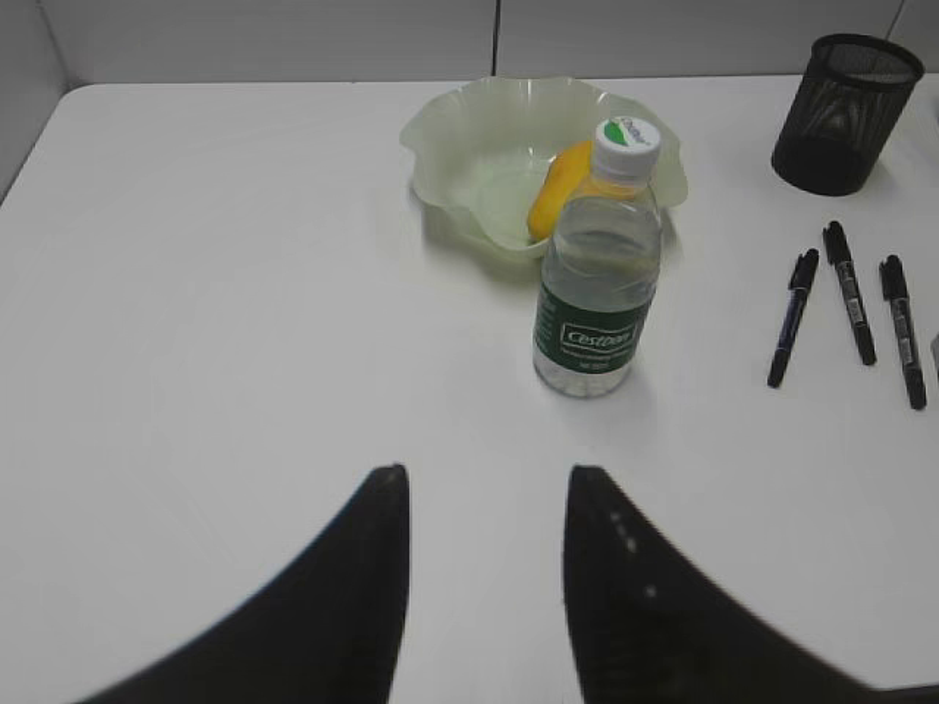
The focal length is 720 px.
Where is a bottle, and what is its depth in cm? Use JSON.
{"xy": [605, 248], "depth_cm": 36.1}
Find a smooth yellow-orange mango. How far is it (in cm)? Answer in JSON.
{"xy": [568, 169], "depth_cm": 52.6}
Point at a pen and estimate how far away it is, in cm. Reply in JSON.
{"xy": [837, 245], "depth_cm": 54.3}
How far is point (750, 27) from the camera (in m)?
0.706
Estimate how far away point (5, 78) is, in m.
0.556
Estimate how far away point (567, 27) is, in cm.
68.5
